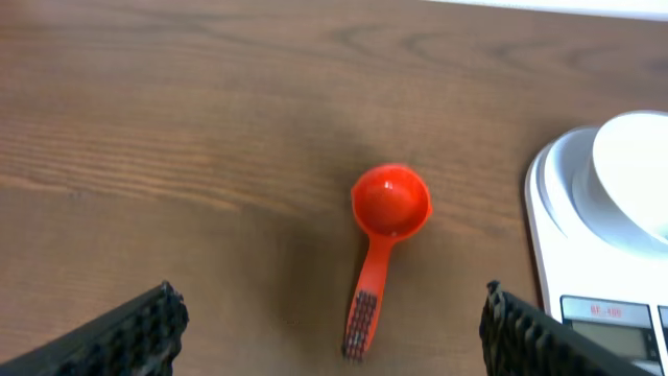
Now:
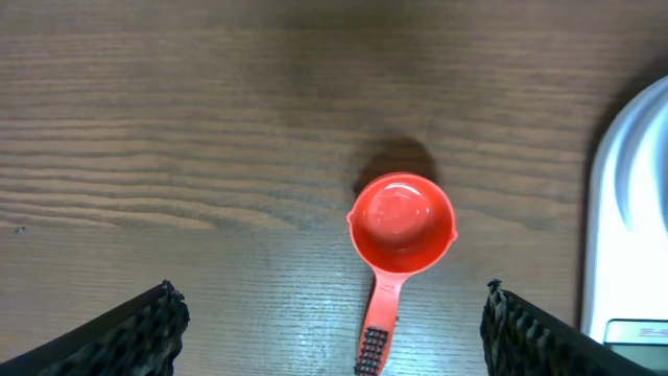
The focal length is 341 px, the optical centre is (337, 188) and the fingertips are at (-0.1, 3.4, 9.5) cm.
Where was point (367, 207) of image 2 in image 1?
[365, 187]
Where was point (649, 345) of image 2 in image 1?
[603, 324]
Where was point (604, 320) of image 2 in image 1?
[558, 297]
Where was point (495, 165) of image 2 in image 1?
[457, 188]
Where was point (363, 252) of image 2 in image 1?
[362, 219]
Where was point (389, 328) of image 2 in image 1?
[378, 291]
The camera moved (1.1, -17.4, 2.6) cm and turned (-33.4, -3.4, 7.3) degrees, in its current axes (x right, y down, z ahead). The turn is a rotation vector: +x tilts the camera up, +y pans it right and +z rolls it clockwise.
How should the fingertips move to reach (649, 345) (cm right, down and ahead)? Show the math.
Same point in image 1: (603, 324)
Lens distortion: small
Without the rotation = (603, 324) rotated by (33.4, 3.4, -7.3) degrees = (632, 83)
Shift in y = 83 − 345 = -262 px
Pixels from centre = 83 − 188 = -105 px
Depth = (focal length × move down − pixels from centre × move ahead) / shift = (341 × (-17.4) − (-105) × 2.6) / (-262) = (-5933.4 − (-273)) / (-262) = -5660.4 / (-262) = 21.6 cm
Right of the camera ≈ 20.1 cm
Down from the camera ≈ 10.0 cm
From the fingertips = (right, down, depth) − fingertips = (20.1, 10.0, 21.6) − (-0.1, 3.4, 9.5) = (20.2, 6.6, 12.1) cm
Would the fingertips close on that exact spot? no
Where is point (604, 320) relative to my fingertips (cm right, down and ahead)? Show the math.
Same point in image 1: (558, 297)
Lens distortion: small
Without the rotation = (558, 297) rotated by (33.4, 3.4, -7.3) degrees = (591, 60)
Shift in y = 60 − 320 = -260 px
Pixels from centre = 60 − 188 = -128 px
Depth = (focal length × move down − pixels from centre × move ahead) / shift = (341 × (-17.4) − (-128) × 2.6) / (-260) = (-5933.4 − (-332.8)) / (-260) = -5600.6 / (-260) = 21.5 cm
Right of the camera ≈ 17.2 cm
Down from the camera ≈ 8.4 cm
From the fingertips = (right, down, depth) − fingertips = (17.2, 8.4, 21.5) − (-0.1, 3.4, 9.5) = (17.3, 5.0, 12.0) cm
Would the fingertips close on that exact spot? no
